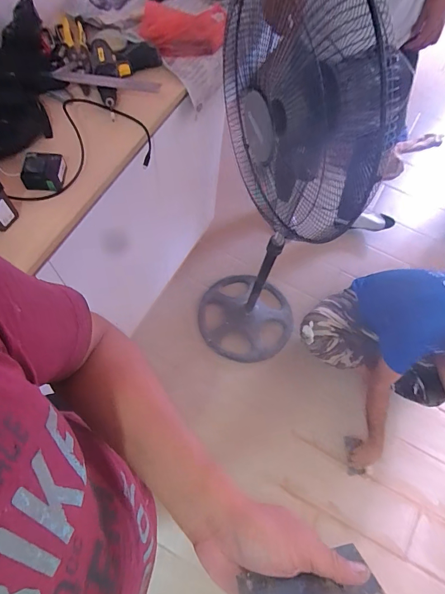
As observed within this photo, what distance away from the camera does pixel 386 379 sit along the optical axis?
1295mm

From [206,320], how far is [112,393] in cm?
125.9

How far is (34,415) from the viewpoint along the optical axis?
21.0 cm

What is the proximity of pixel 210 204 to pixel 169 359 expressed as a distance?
2.284ft

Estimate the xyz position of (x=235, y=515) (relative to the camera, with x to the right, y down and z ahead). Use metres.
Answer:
(0.011, 0.187, 0.276)

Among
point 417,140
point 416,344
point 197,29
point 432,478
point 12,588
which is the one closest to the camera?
point 12,588

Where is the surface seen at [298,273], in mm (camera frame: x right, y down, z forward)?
(375, -97, 1848)

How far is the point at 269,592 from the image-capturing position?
25.3 cm

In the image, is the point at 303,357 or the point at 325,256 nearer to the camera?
the point at 303,357

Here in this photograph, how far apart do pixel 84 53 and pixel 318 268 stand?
1.311 m

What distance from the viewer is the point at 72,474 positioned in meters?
0.229

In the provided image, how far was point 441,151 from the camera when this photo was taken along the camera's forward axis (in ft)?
7.803

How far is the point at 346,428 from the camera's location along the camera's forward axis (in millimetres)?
1357

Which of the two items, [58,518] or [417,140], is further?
[417,140]

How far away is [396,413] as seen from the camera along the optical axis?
1.615 metres

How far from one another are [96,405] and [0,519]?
0.580 feet

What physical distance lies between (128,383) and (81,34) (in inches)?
39.91

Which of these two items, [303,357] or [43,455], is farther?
[303,357]

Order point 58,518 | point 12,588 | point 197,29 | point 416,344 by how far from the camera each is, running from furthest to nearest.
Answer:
point 416,344, point 197,29, point 58,518, point 12,588

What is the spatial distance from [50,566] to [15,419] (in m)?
0.098

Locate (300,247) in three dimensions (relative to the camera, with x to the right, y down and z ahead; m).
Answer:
(0.376, -0.221, 1.836)

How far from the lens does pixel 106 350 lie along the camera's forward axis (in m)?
0.359

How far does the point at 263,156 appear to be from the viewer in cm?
67.7
